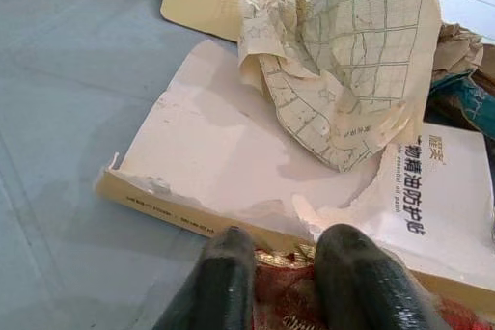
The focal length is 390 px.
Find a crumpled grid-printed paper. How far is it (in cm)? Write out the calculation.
Position in the image: (358, 72)
Edges: (250, 79), (430, 79)
Apparent span = 430 - 250 = 180 px
True span ~ 7.1 cm
Depth = focal length * true span / apparent span = 390 * 7.1 / 180 = 15.4 cm
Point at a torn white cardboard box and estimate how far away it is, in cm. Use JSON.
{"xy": [233, 170], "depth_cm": 13.5}
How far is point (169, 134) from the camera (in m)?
0.135
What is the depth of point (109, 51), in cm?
17.8
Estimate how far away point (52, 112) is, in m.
0.146
